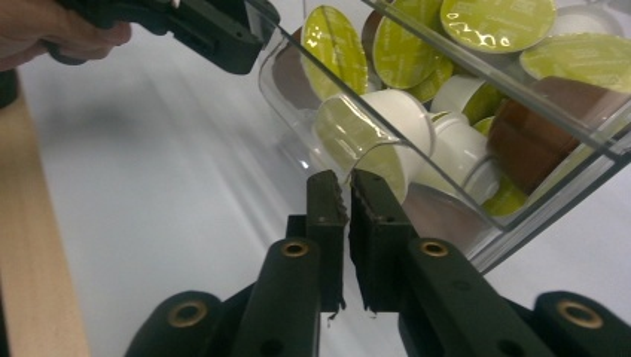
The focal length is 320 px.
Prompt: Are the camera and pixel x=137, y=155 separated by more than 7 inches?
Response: yes

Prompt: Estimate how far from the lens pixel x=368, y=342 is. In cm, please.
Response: 16.0 centimetres

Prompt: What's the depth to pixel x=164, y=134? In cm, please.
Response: 24.4 centimetres

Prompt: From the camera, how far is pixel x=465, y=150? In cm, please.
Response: 14.1 centimetres

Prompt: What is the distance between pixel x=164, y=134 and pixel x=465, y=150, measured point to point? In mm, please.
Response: 208 millimetres

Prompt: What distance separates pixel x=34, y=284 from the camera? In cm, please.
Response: 20.3 centimetres

